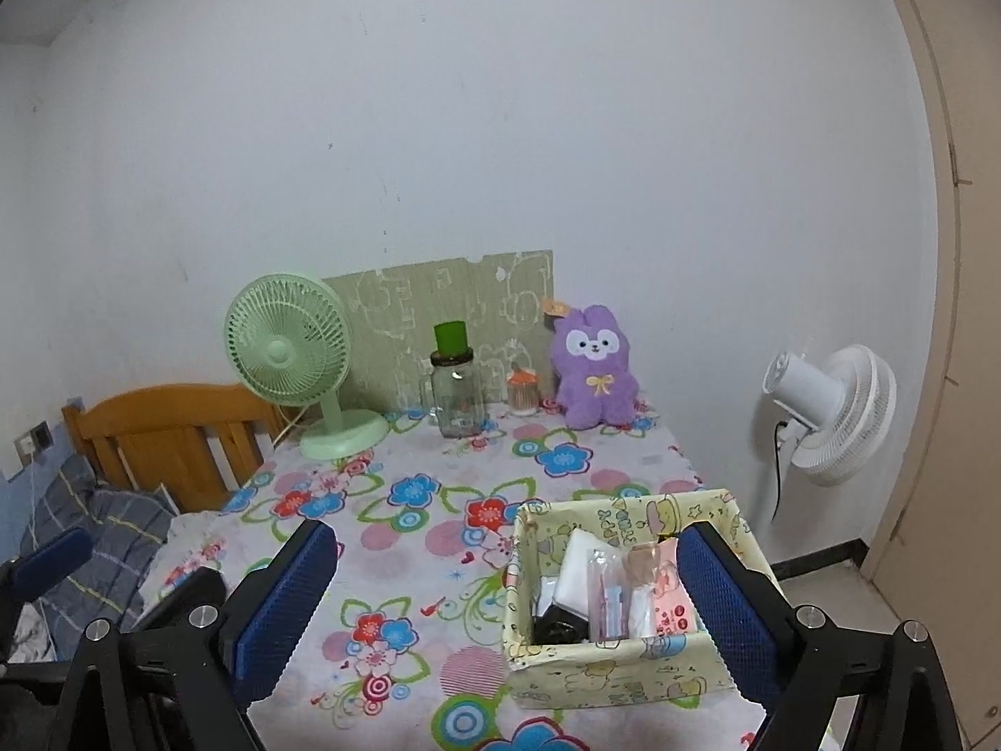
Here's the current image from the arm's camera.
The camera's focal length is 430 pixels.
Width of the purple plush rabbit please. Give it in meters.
0.118

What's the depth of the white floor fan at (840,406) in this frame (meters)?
0.614

